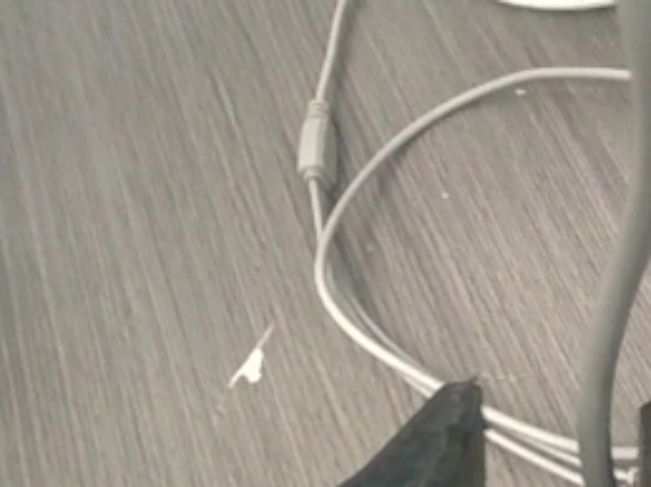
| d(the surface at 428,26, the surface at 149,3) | 129 mm |
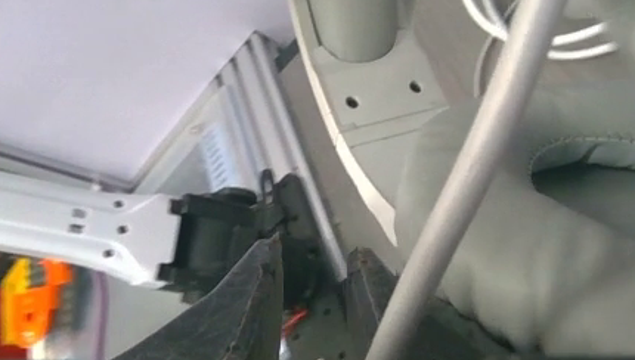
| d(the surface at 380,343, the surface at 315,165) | 521 mm |
